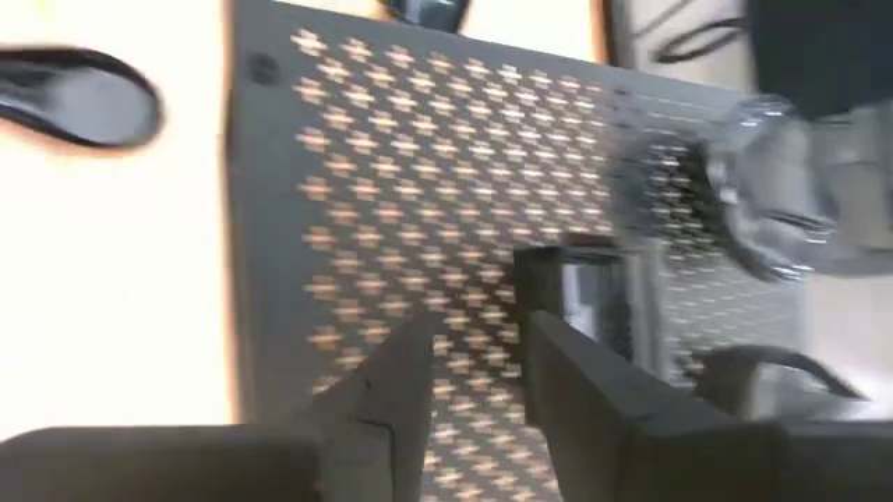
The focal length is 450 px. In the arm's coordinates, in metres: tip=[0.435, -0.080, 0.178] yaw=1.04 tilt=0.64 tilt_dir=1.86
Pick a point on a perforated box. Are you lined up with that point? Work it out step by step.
Perforated box: pixel (417, 181)
Where the gripper would land, going straight down: (406, 319)
Gap right in the image ≈ 0.002 m
Gap up in the image ≈ 0.048 m
Image right, in the arm's axes = (cos(yaw), sin(yaw)) = (cos(1.04), sin(1.04)) = (0.506, 0.862)
Image up, in the arm's axes = (-sin(yaw), cos(yaw)) = (-0.862, 0.506)
Move = gap right * image right + gap up * image up = 0.002 * (0.506, 0.862) + 0.048 * (-0.862, 0.506) = (-0.040, 0.026) m
Target = tip + move = (0.435, -0.080) + (-0.040, 0.026) = (0.395, -0.054) m
Length of the move = sqrt((-0.040)^2 + 0.026^2) = 0.048 m
Lined up (within 0.02 m)? 0.048 >= 0.02, so no
